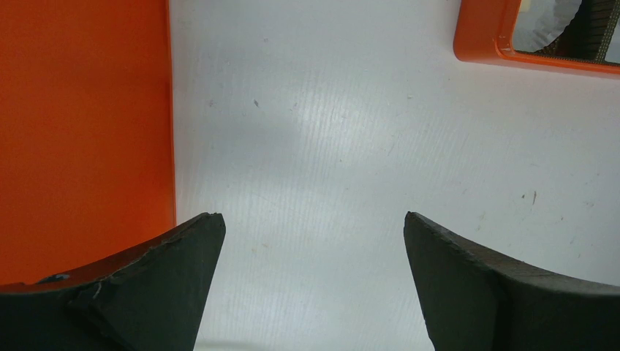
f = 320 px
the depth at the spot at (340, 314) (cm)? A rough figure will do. 33 centimeters or so.
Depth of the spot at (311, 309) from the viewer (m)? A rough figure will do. 0.32 meters.
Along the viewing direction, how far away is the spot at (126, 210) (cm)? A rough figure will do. Roughly 25 centimeters.
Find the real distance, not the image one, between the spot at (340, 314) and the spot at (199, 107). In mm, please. It's about 246 millimeters.
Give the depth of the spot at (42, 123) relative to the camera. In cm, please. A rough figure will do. The depth is 22 centimeters.
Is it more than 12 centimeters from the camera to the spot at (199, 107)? Yes.
